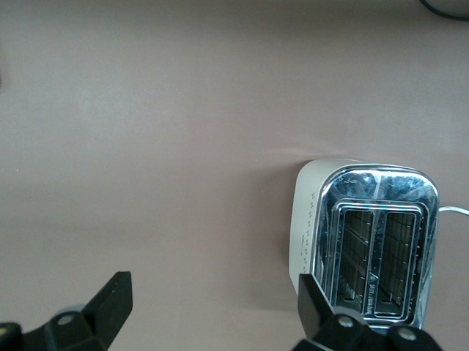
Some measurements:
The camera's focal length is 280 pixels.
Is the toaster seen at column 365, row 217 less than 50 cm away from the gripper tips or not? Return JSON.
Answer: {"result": true}
